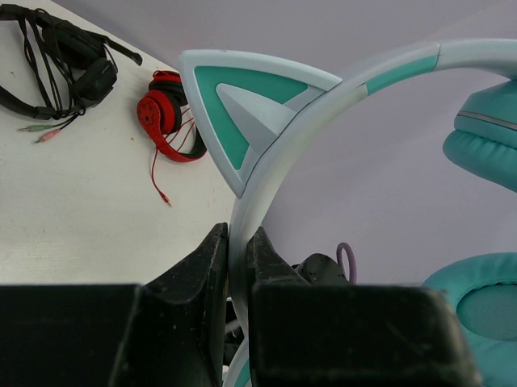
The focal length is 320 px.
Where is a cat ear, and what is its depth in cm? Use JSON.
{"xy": [242, 105], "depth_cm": 10.7}
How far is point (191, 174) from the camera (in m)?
0.731
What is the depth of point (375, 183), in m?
0.794
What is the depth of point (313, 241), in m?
0.870
